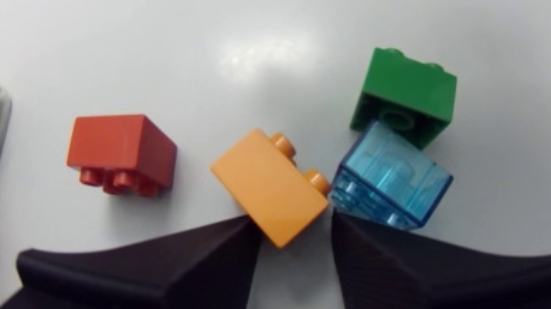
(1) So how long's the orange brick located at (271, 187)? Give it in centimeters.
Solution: 3.2 cm
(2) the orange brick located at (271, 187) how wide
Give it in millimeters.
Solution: 20 mm
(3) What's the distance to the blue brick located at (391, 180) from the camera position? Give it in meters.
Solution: 0.091 m
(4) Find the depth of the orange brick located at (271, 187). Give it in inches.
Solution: 3.6 in
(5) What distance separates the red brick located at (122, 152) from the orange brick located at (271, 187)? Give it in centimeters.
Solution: 5.0 cm
